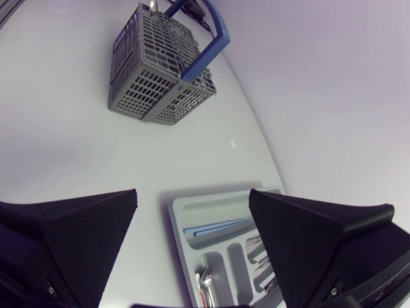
Depth to the basket seen at (x=158, y=72), please.

Looks like 24.0 cm.

closer one? the spot at (x=52, y=167) / the spot at (x=274, y=43)

It's the spot at (x=52, y=167).

Given the spot at (x=107, y=55) and the spot at (x=281, y=157), return the one farther from the camera.

The spot at (x=281, y=157) is further.

How far is the spot at (x=274, y=43) from the basket seen at (x=158, y=72)?

That's roughly 72.4 cm.

How far does the spot at (x=52, y=130) lie from the point of view of this shot?

That's 20.3 cm.

